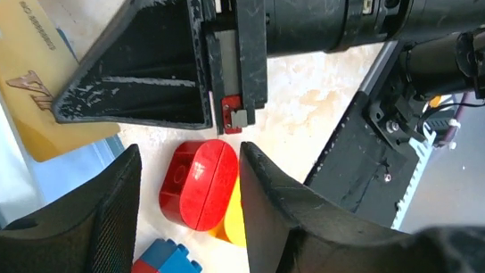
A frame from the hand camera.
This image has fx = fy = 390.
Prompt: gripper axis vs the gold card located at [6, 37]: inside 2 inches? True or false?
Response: false

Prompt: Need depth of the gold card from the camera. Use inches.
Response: 6.9

